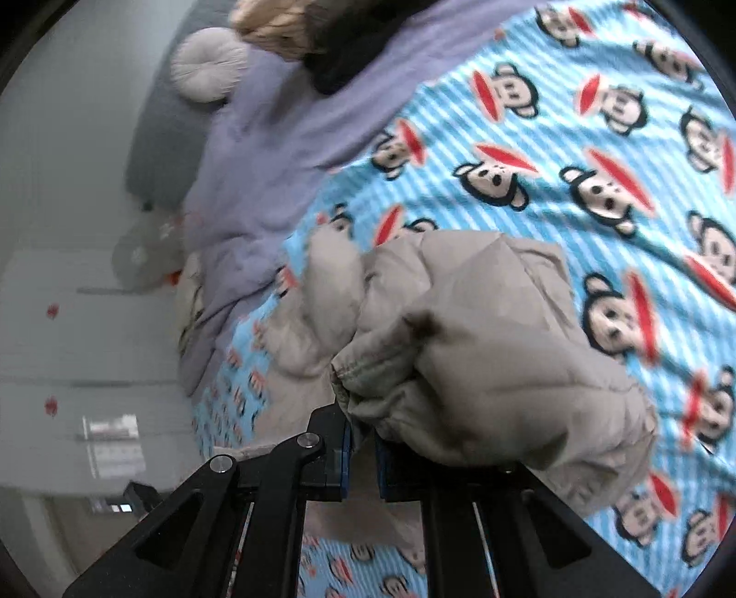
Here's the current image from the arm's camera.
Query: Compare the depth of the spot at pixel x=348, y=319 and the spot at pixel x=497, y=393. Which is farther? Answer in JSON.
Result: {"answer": "spot at pixel x=348, y=319"}
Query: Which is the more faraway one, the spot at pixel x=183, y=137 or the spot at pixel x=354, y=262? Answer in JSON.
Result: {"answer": "spot at pixel x=183, y=137"}
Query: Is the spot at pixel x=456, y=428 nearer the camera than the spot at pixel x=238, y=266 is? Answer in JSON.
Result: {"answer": true}
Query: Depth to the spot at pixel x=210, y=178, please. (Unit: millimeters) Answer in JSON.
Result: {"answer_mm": 962}
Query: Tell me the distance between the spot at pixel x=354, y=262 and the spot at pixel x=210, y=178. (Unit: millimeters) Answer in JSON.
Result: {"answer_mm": 1064}
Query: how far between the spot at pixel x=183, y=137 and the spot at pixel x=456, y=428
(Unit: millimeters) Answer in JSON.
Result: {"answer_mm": 1623}
